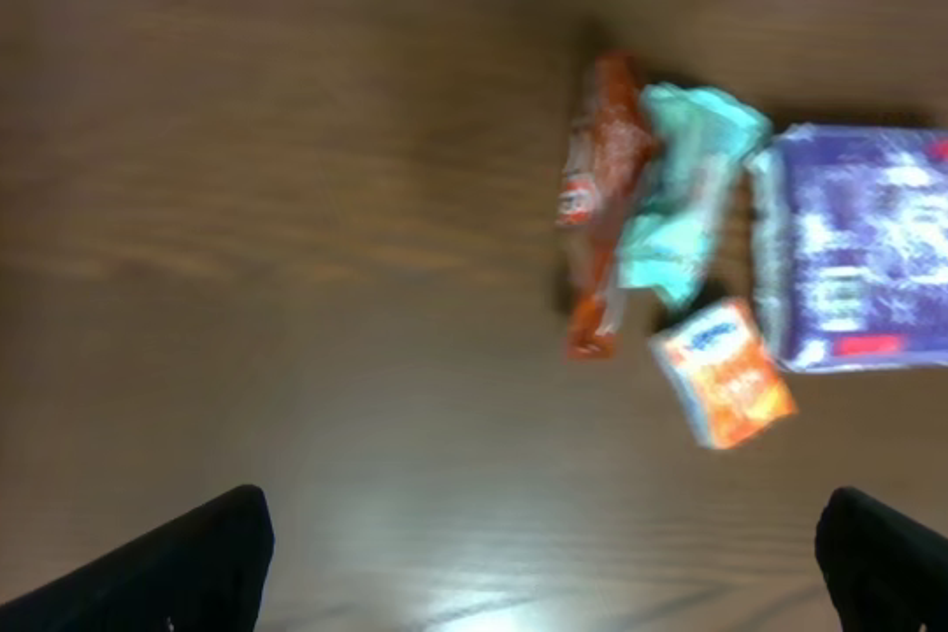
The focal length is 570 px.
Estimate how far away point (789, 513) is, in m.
0.352
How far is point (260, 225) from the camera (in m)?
0.309
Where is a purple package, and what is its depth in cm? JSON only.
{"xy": [883, 201], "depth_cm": 29.1}
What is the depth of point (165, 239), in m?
0.303
